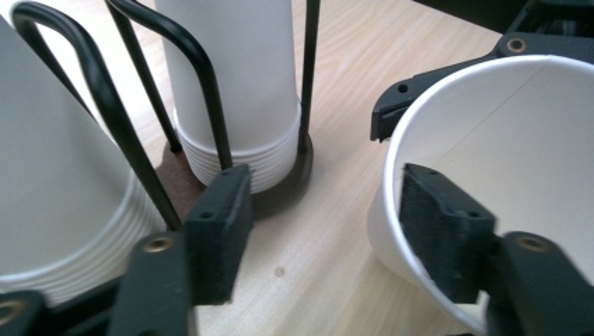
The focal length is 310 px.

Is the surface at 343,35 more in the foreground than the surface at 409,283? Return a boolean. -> false
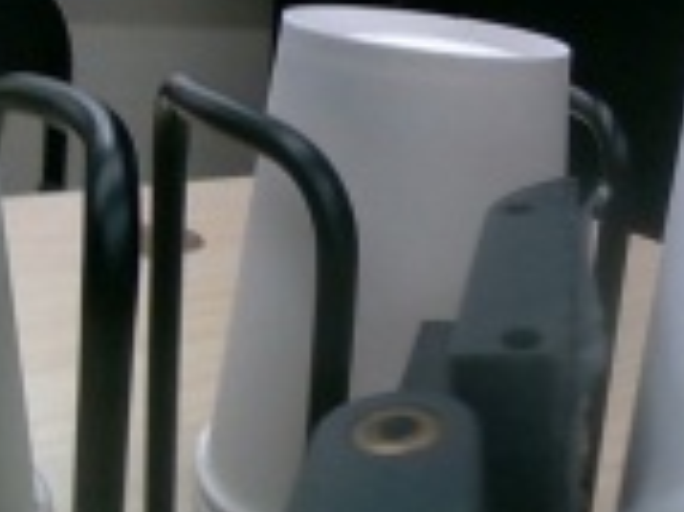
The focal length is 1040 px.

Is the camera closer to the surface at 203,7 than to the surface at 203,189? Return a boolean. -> false
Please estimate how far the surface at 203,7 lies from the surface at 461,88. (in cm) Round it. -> 160 cm
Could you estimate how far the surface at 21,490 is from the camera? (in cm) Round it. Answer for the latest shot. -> 18 cm
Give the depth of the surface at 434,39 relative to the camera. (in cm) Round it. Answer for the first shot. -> 34 cm
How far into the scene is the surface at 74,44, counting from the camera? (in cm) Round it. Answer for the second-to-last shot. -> 9 cm
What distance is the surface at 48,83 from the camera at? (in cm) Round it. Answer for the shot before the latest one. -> 10 cm
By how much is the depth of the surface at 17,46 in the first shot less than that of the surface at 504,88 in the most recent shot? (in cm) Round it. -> 9 cm
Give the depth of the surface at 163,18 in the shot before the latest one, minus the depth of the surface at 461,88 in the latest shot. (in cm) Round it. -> -7 cm
